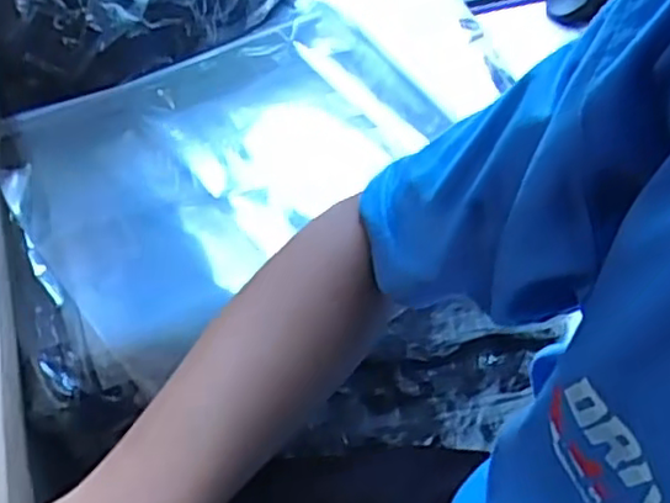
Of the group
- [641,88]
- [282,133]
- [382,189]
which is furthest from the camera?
[282,133]

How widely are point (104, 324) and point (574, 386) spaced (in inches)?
15.47

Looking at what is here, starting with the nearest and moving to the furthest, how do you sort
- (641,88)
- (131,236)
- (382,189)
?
1. (641,88)
2. (382,189)
3. (131,236)

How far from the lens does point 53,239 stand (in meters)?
0.633

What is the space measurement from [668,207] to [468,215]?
0.097 m

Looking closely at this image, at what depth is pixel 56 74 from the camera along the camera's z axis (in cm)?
69.7

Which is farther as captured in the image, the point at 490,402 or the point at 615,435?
the point at 490,402

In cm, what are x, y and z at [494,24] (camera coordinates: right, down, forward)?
(38.6, -55.0, 189.3)

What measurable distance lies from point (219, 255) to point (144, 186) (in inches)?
3.82

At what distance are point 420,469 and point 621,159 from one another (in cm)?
35.5

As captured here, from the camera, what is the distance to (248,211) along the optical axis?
63.9cm

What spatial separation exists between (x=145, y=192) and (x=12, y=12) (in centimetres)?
21.1

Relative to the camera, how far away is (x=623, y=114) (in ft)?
0.896

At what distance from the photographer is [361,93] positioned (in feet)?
2.361

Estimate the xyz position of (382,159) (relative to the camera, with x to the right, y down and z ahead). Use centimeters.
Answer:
(4.1, -7.9, 67.2)

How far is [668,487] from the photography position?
25.5cm

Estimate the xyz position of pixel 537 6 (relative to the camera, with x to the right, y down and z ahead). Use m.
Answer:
(0.494, -0.596, 1.908)

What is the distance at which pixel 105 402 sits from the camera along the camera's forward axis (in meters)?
0.574

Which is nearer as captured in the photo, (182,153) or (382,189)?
(382,189)

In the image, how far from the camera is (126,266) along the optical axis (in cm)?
60.5

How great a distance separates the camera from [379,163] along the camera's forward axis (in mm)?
672

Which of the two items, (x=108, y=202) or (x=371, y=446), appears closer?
(x=108, y=202)

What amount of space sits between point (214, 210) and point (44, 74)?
0.713 ft
